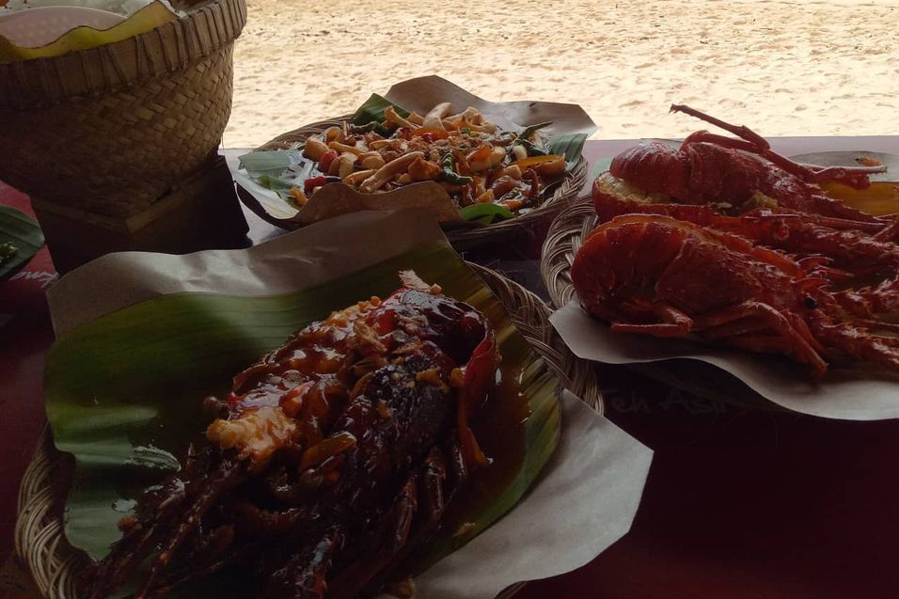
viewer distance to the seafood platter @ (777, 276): 19.3 inches
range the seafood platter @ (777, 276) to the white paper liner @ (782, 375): 3.0 inches
